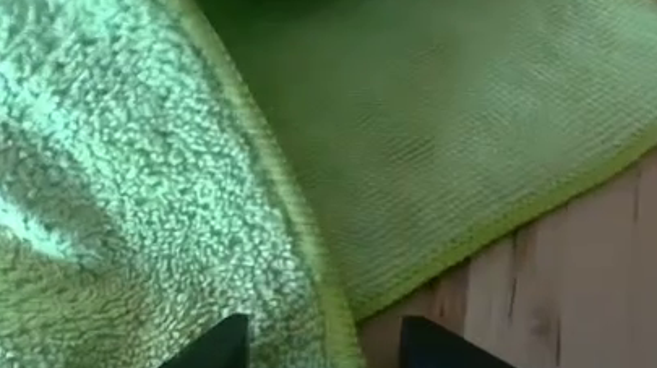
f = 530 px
The green towel at <234, 140> sits 48 mm from the gripper's fingertips.
